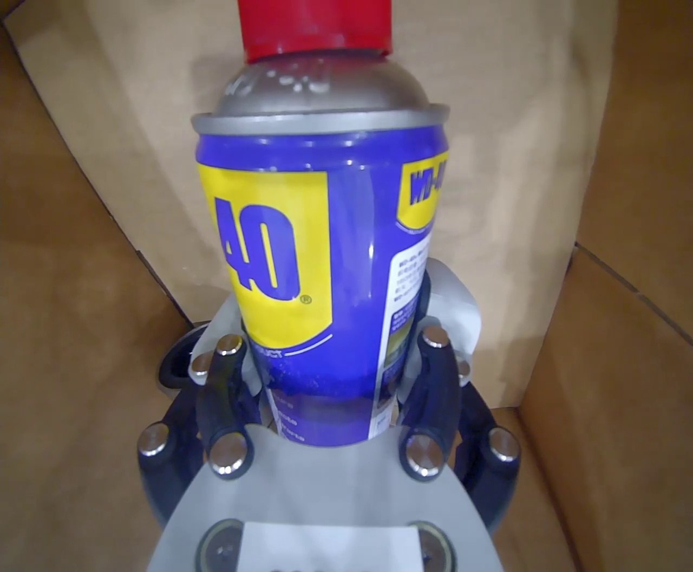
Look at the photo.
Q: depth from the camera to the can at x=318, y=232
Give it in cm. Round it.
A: 5
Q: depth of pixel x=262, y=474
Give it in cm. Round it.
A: 6
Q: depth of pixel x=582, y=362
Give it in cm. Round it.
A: 12
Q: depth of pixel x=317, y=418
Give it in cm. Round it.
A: 9
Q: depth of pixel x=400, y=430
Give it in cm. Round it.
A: 6
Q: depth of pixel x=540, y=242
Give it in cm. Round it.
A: 11
